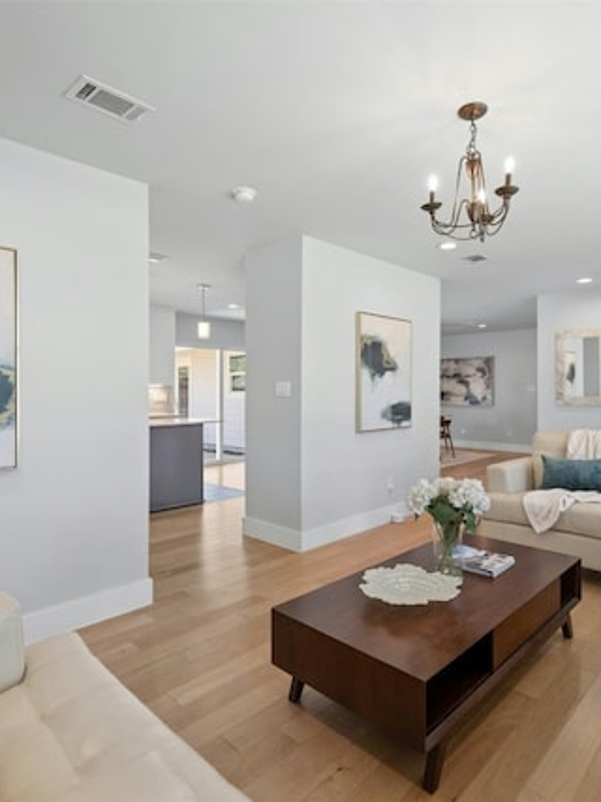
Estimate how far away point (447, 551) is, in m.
2.186
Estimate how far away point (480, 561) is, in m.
2.268
